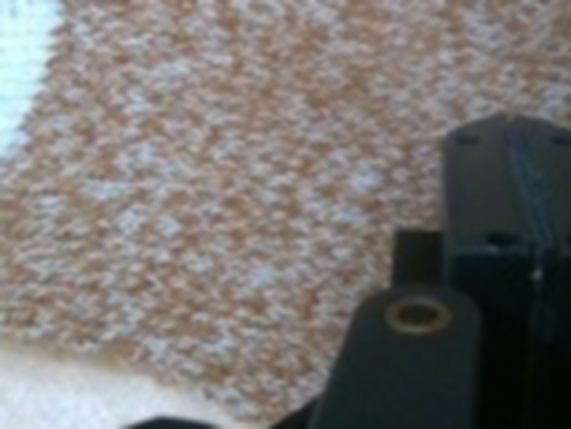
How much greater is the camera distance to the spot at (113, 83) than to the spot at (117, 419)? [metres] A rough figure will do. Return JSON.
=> {"result_m": 0.02}
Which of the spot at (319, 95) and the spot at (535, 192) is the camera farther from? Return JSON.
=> {"result": "spot at (319, 95)"}
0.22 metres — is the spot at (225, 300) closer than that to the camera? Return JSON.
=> {"result": true}
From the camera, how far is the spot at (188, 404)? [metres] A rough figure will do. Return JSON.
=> {"result_m": 0.10}
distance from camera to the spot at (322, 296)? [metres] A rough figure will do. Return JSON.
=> {"result_m": 0.10}
